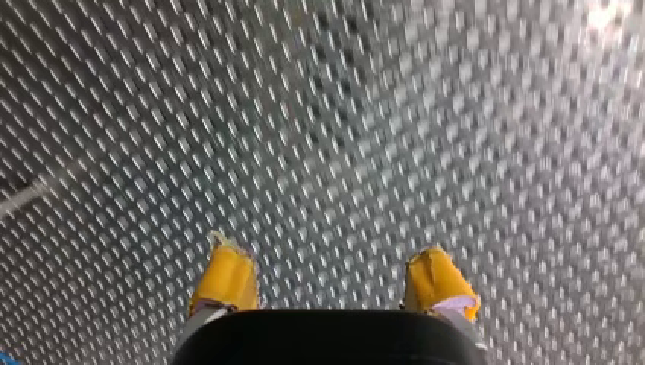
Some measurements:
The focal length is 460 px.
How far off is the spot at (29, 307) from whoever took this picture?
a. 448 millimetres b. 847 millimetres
a. 448 millimetres
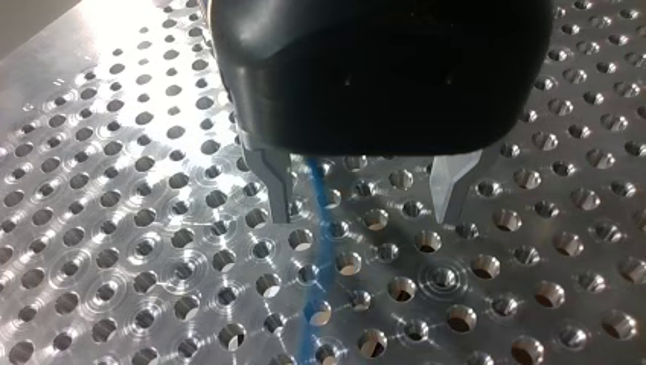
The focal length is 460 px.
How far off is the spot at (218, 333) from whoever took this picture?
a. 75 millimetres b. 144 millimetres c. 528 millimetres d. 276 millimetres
b. 144 millimetres
